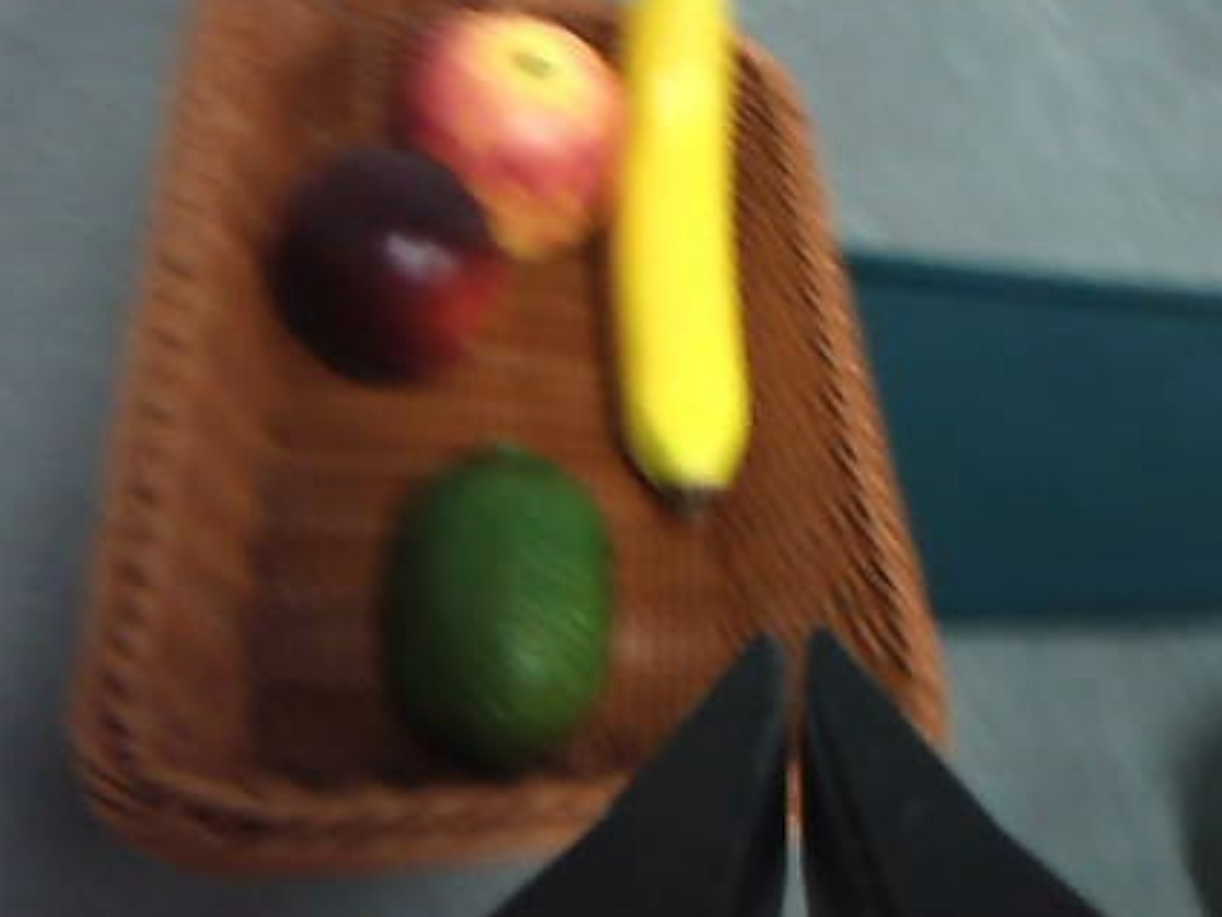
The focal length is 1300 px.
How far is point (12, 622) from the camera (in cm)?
31.9
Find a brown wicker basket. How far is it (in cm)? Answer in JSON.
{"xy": [199, 619], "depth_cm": 30.2}
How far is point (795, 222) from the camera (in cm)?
43.2
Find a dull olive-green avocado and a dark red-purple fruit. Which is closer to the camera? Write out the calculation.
Dull olive-green avocado: pixel (501, 605), depth ≈ 30.5 cm
Dark red-purple fruit: pixel (383, 260), depth ≈ 35.1 cm
Comparison: 30.5 < 35.1
Closer: dull olive-green avocado
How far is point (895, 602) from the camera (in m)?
0.346
